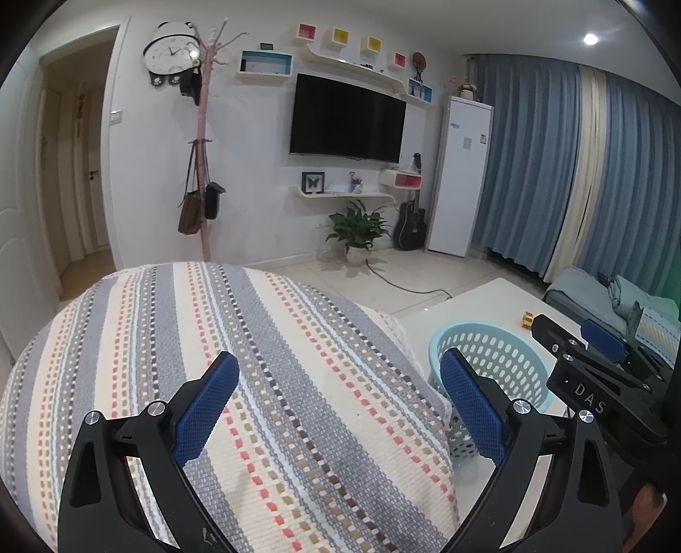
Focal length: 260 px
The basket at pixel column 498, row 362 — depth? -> 49 cm
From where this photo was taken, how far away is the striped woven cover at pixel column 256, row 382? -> 24 cm
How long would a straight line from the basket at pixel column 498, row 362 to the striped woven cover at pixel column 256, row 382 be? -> 51 cm
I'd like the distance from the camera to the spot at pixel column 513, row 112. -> 183 cm
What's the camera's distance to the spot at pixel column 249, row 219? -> 178 cm
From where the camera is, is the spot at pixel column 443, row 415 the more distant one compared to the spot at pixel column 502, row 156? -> No
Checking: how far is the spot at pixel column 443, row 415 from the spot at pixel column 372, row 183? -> 222 cm
